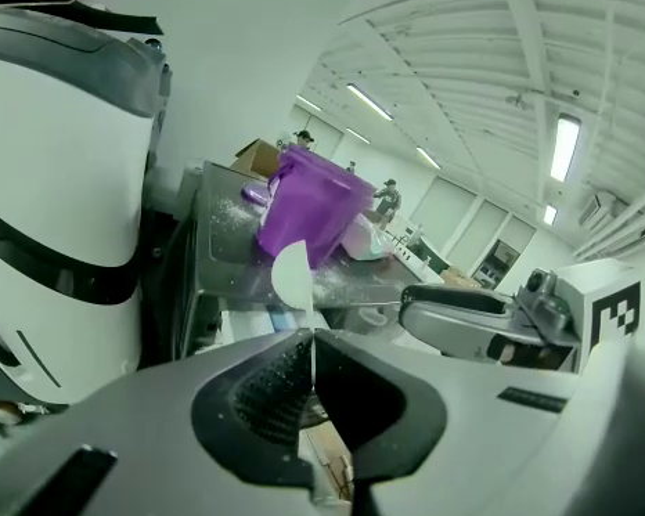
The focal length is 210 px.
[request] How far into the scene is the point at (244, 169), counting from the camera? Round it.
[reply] 89 cm.
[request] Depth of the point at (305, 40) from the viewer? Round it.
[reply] 104 cm.
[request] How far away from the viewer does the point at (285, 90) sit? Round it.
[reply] 128 cm.
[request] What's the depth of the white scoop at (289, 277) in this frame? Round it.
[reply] 13 cm.
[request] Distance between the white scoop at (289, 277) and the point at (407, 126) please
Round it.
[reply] 496 cm.
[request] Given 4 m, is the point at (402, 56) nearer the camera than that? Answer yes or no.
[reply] Yes.
